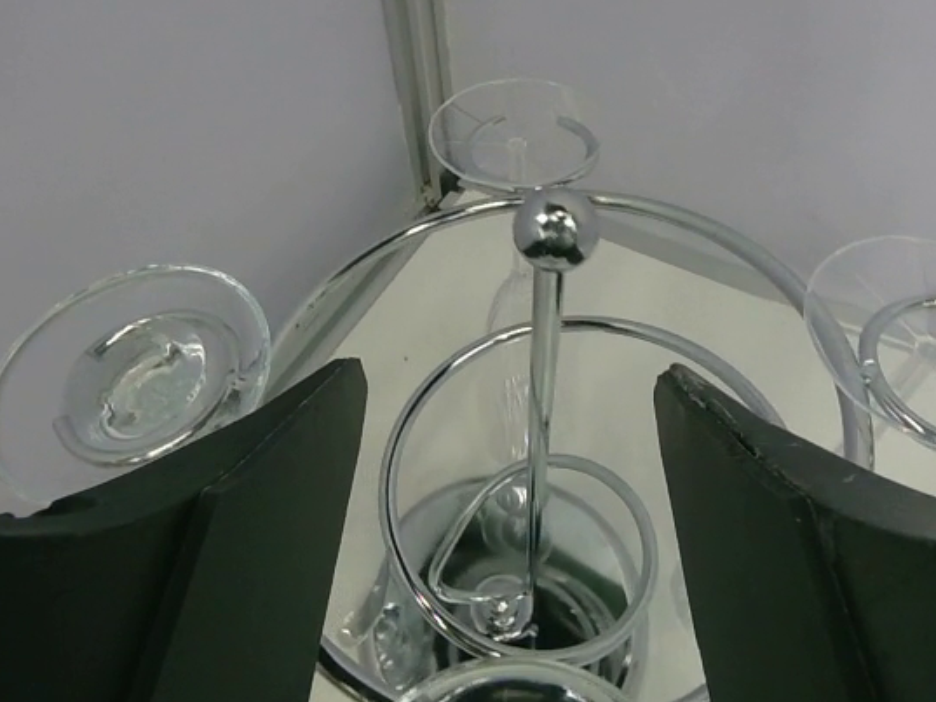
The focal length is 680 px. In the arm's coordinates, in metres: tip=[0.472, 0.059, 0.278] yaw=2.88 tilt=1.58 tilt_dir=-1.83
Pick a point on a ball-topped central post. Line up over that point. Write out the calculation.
Ball-topped central post: at (556, 218)
Going straight down, the gripper lands at: (506, 381)
Error right in the image ~ 0.007 m
Error up in the image ~ -0.004 m
Image right, in the arm's axes = (cos(yaw), sin(yaw)) = (cos(2.88), sin(2.88)) = (-0.966, 0.259)
Image up, in the arm's axes = (-sin(yaw), cos(yaw)) = (-0.259, -0.966)
Move = error right * image right + error up * image up = 0.007 * (-0.966, 0.259) + (-0.004) * (-0.259, -0.966) = (-0.006, 0.006) m
New position = tip + move = (0.472, 0.059) + (-0.006, 0.006) = (0.466, 0.065) m
Length of the move = sqrt((-0.006)**2 + 0.006**2) = 0.008 m
Lined up before moving (within 0.02 m)? 0.008 < 0.02, so yes
